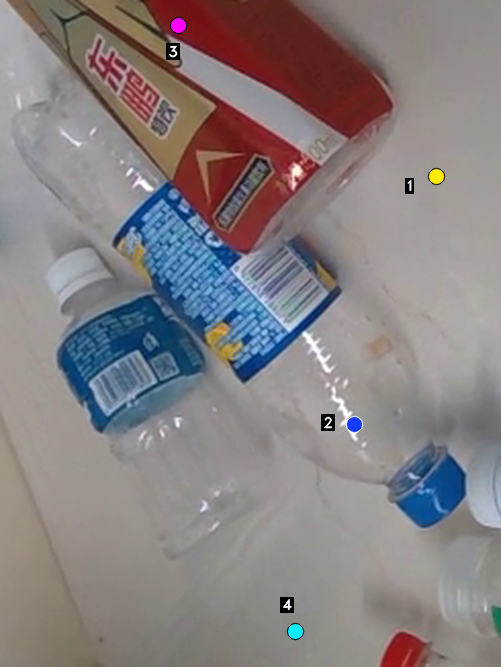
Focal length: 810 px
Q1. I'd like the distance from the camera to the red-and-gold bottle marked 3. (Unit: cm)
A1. It's about 24.1 cm away.

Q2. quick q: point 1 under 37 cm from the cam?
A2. yes

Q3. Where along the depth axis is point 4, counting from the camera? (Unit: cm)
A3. Somewhere near 55.3 cm.

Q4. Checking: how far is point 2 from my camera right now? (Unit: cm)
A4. I'd say 31.3 cm.

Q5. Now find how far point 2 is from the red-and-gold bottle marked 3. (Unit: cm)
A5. About 16.0 cm apart.

